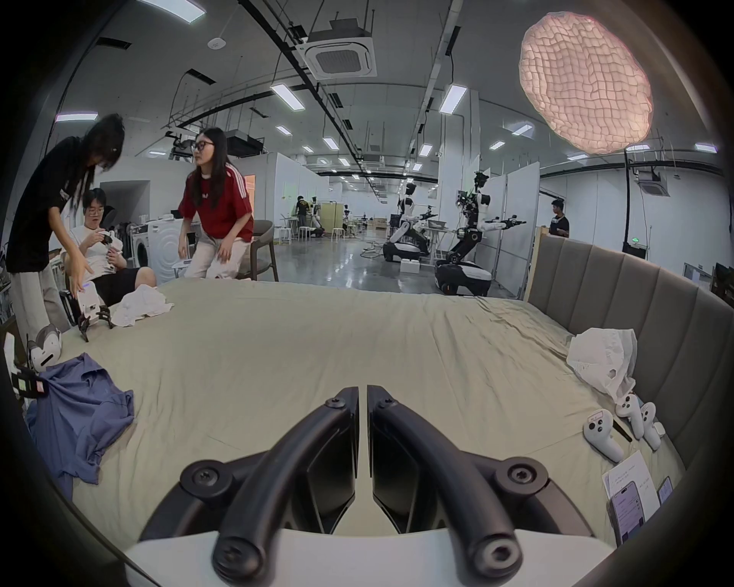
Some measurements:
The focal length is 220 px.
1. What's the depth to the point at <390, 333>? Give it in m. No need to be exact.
0.6
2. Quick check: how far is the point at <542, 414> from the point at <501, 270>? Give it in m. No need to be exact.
3.1
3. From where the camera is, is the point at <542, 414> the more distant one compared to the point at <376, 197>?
No.
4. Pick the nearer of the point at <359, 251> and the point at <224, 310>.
point at <224, 310>
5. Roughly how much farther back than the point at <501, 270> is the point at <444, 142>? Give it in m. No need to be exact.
1.8
